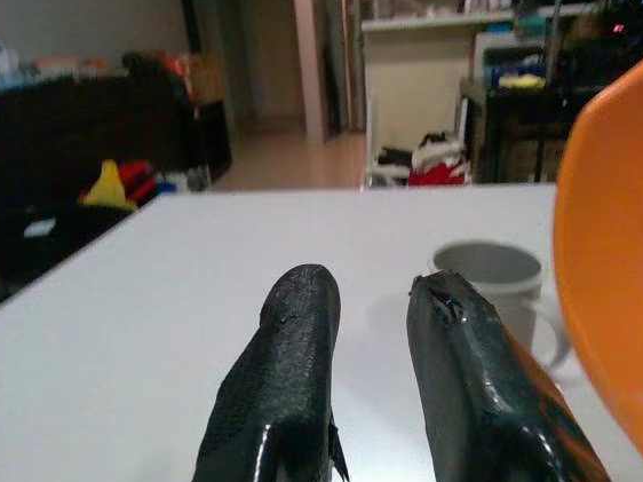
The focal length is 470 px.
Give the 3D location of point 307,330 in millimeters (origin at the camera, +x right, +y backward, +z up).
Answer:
(-2, -71, -14)

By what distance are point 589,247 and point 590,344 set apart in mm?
36

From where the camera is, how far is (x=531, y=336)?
326 millimetres

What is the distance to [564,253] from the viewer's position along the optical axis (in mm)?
173

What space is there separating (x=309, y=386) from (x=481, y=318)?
29 millimetres

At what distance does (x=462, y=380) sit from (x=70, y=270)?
626 mm

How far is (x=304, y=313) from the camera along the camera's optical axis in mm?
75

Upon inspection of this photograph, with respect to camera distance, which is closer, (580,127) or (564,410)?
(564,410)

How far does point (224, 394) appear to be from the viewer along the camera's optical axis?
6.5cm

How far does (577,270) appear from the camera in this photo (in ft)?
0.571

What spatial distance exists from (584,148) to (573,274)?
1.86 inches

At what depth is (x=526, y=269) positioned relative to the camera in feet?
1.088

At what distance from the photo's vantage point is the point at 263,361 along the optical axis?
6.6cm

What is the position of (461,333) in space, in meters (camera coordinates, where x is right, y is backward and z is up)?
(0.021, -0.069, -0.014)

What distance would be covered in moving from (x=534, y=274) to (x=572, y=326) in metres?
0.157

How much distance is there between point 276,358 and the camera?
65 mm

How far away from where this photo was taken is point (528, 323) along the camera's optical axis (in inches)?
12.51

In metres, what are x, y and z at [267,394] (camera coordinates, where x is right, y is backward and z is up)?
(-0.007, -0.060, -0.020)

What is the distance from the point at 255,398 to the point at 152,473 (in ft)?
0.940

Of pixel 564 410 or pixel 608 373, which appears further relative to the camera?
pixel 608 373
